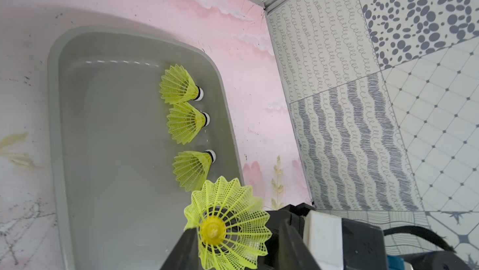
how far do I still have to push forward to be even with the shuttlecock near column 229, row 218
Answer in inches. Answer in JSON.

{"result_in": 2.4}

